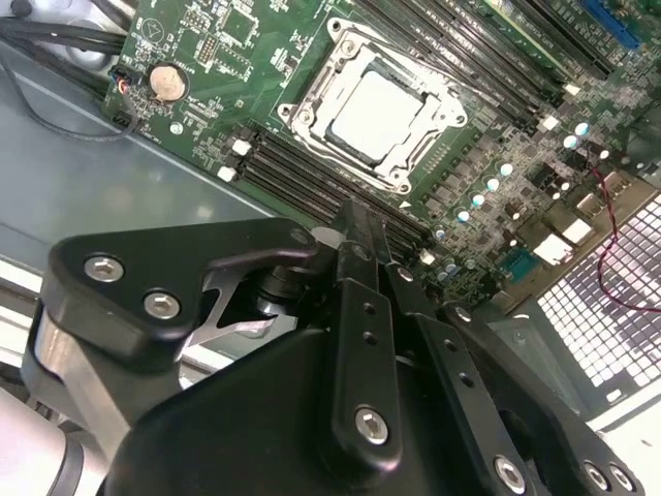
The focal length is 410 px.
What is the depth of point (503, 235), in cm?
30.1
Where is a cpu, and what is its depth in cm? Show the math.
Pixel: (377, 113)
Opposite edges: (356, 149), (398, 85)
Size in the image = √((398 - 356)² + (149 - 85)²) = 77 px
Real size ≈ 4.5 cm
Depth = focal length · real size / size in the image = 410 · 4.5 / 77 = 24.0 cm
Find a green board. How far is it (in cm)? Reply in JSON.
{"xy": [222, 57], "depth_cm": 23.9}
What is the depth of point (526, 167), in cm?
27.7
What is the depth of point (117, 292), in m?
0.070
